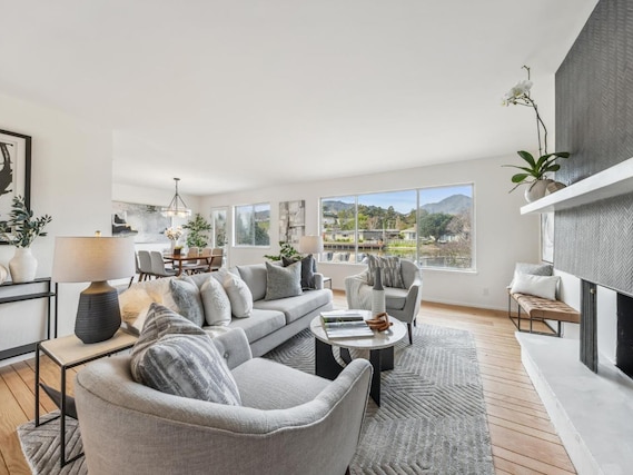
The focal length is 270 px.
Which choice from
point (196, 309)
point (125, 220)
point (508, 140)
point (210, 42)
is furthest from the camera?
point (125, 220)

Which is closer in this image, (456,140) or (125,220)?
(456,140)

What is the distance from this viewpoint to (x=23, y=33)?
1719 millimetres

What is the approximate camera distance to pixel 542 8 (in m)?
1.44

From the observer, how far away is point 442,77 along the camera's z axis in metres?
2.05

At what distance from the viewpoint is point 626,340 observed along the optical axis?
1665mm

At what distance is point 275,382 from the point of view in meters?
1.36

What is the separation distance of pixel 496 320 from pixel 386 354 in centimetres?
217

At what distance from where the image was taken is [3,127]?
244 cm

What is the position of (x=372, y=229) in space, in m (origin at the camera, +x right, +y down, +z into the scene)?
(1.12, -0.15, 5.25)

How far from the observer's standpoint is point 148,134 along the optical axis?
3.27 meters

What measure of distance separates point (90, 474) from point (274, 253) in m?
5.78

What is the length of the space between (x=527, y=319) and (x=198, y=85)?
185 inches

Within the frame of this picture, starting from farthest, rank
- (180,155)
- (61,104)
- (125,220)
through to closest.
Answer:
(125,220)
(180,155)
(61,104)

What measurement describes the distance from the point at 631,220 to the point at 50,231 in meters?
4.28

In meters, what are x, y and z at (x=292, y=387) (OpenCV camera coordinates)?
(-0.12, 0.73, 1.31)

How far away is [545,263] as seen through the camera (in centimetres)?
348

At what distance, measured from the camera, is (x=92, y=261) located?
5.23 ft

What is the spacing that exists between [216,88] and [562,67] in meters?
2.65

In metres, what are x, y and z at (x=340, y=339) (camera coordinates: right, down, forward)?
(0.18, 0.71, 1.86)

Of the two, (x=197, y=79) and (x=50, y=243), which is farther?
(x=50, y=243)

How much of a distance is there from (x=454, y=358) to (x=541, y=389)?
70 cm

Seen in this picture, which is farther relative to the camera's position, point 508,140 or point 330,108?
point 508,140
